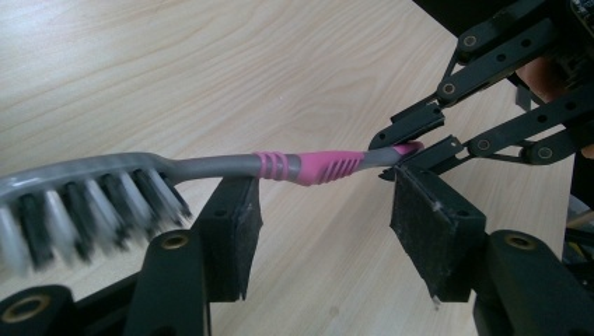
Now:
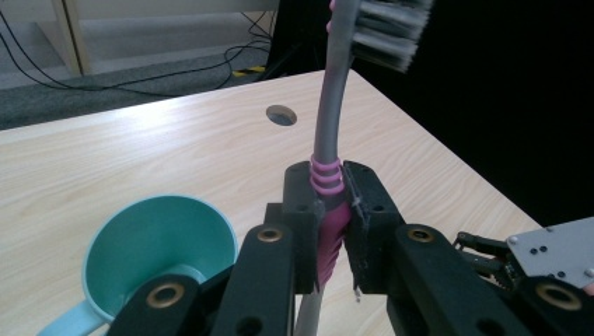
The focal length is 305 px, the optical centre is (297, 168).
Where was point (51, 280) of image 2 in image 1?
out of view
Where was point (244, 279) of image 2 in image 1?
on the gripper
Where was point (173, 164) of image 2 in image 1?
out of view
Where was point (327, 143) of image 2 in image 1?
moved
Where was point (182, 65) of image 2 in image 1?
out of view
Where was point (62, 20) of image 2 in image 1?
out of view
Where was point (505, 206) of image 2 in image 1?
[452, 45]
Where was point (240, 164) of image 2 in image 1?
out of view
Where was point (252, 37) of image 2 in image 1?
out of view
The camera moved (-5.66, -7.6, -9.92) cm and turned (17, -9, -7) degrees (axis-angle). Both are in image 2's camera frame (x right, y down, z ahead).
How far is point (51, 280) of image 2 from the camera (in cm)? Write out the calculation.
Same point in image 1: out of view, so can't triangulate
Estimated depth ≈ 24.4 cm
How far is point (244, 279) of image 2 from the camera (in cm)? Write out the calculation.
Same point in image 1: it moves with the camera, so can't triangulate
Estimated depth ≈ 5.9 cm
